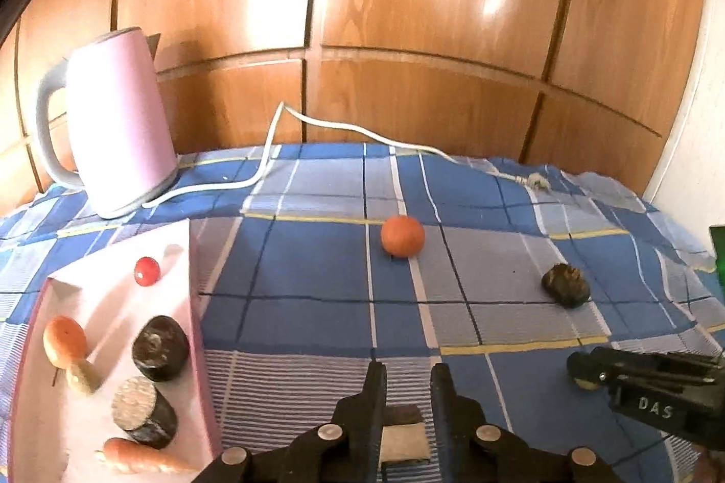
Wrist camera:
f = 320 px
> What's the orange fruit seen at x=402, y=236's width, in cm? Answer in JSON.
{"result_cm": 3.9}
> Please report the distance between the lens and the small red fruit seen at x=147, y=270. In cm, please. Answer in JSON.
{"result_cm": 19.2}
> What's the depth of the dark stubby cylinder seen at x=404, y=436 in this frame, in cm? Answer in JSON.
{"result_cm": 14.8}
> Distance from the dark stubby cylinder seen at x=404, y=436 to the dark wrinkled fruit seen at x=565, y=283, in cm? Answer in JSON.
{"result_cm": 20.0}
